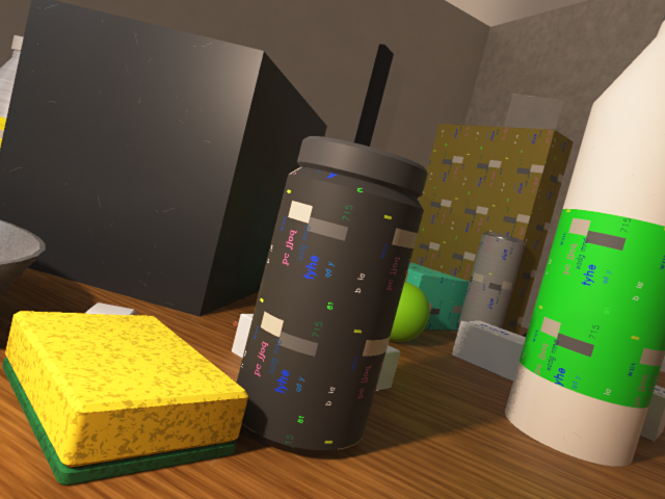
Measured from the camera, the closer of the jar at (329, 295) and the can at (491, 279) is the jar.
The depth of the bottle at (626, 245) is 303 mm.
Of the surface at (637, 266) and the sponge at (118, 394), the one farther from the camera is the surface at (637, 266).
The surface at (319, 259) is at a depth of 225 mm.
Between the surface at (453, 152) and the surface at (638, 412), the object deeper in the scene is the surface at (453, 152).
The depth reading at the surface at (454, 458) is 270 mm.
